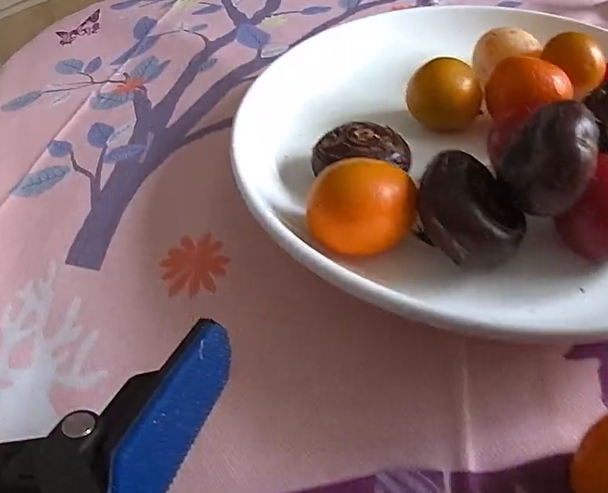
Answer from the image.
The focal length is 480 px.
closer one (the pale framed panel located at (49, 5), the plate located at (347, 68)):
The plate
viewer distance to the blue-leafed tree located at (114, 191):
25 cm
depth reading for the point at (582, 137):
13 cm
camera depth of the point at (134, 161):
26 cm
